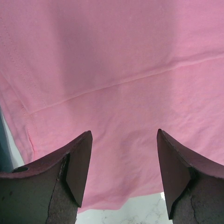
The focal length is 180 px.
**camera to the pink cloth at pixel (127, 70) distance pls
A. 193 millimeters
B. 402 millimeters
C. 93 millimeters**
A. 193 millimeters

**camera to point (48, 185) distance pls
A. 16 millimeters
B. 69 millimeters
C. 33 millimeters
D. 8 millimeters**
B. 69 millimeters

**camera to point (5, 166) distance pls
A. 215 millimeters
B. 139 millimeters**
A. 215 millimeters

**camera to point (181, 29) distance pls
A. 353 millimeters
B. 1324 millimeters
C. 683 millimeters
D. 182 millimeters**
D. 182 millimeters

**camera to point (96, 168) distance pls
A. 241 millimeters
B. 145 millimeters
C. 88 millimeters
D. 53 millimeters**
A. 241 millimeters

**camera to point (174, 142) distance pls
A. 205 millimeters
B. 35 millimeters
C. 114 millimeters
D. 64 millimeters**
C. 114 millimeters

